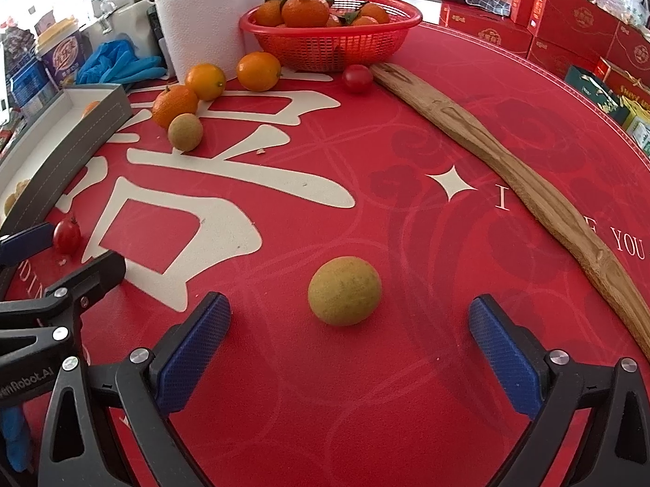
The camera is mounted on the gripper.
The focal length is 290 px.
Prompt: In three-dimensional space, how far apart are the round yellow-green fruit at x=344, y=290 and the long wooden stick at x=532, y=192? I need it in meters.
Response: 0.124

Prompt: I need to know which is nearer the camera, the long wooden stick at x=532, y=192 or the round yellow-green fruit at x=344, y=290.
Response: round yellow-green fruit

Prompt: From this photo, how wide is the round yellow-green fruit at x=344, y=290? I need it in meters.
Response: 0.027

